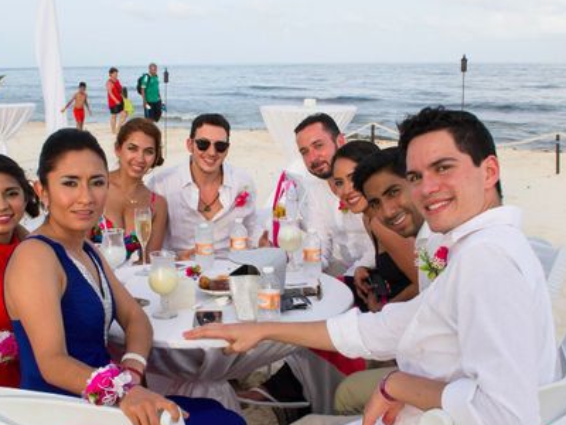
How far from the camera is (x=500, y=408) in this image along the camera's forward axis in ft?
5.84

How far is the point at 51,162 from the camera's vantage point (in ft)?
8.51

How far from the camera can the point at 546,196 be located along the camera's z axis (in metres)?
11.5

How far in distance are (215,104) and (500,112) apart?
51.5 ft

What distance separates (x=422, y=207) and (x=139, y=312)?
1234 millimetres

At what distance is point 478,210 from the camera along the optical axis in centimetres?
204

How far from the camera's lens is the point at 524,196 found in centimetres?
1148

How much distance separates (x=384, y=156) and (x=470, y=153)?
1.46 metres

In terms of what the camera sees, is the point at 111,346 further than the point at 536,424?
Yes

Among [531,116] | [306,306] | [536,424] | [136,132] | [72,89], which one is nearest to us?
[536,424]

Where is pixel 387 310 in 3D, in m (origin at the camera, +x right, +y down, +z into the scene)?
(0.36, 0.34, 2.51)

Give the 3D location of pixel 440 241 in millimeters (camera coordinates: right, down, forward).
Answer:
(639, 119, 2987)

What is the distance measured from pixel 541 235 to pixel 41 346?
773 cm

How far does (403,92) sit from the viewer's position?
43.3 m

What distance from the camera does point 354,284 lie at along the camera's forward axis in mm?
4162

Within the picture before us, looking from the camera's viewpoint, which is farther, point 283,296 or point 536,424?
point 283,296

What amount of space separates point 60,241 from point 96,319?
1.04 ft

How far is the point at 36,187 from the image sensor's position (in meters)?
2.81

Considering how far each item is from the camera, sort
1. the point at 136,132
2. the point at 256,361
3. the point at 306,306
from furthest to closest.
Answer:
1. the point at 136,132
2. the point at 256,361
3. the point at 306,306

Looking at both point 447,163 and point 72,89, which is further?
point 72,89

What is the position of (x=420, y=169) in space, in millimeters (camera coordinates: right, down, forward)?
(394, -123, 2112)

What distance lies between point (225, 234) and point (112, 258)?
4.49 feet

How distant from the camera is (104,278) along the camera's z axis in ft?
9.01
